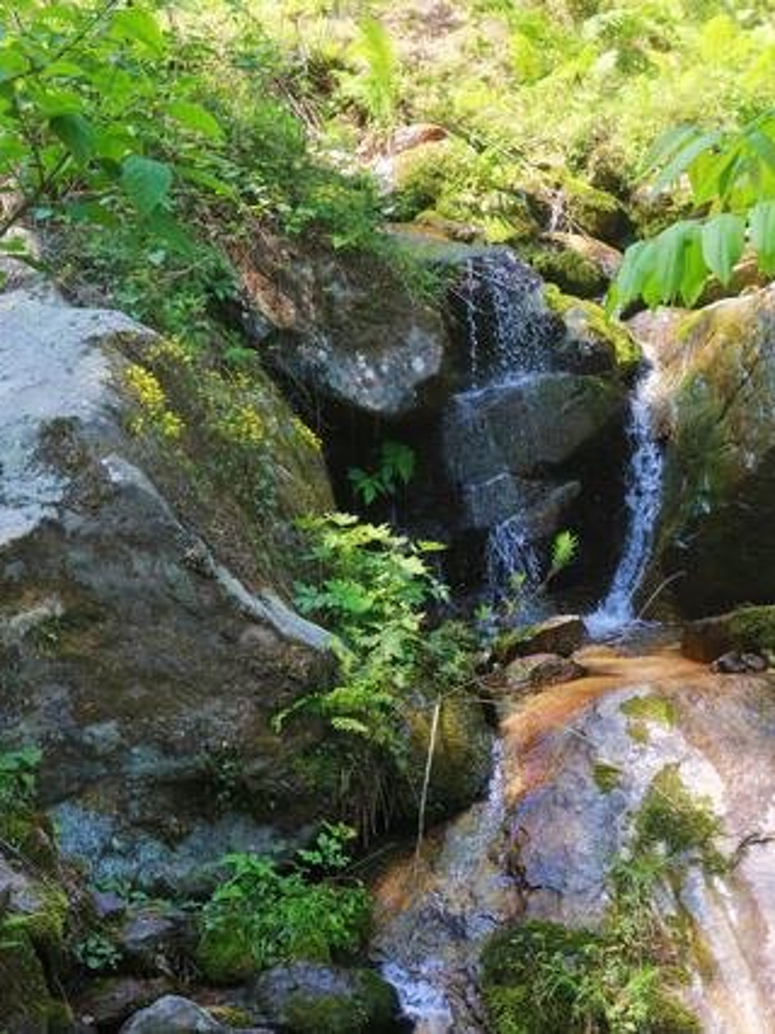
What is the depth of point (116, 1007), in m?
3.46
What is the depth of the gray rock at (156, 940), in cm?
382.4
